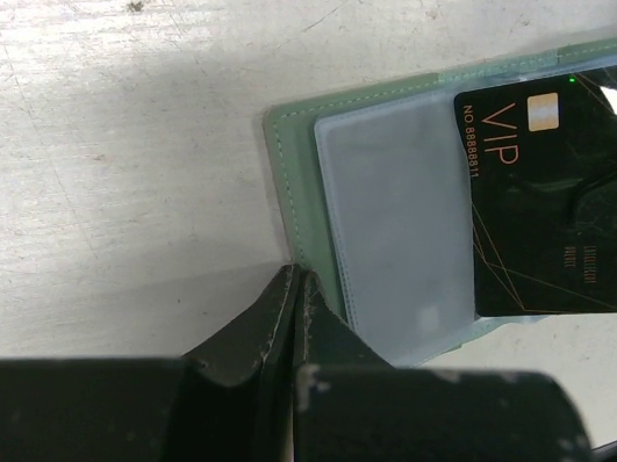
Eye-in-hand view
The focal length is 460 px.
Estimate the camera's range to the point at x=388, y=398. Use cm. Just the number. 3.2
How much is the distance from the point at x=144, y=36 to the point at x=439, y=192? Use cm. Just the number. 10.2
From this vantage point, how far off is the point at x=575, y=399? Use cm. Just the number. 22.0
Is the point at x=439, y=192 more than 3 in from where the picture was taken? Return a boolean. true
